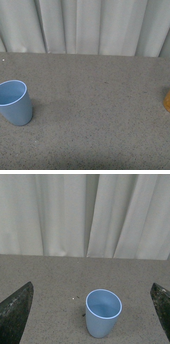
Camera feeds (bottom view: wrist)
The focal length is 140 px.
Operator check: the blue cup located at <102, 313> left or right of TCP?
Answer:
That's right.
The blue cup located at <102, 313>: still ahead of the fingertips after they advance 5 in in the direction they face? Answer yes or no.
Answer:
yes
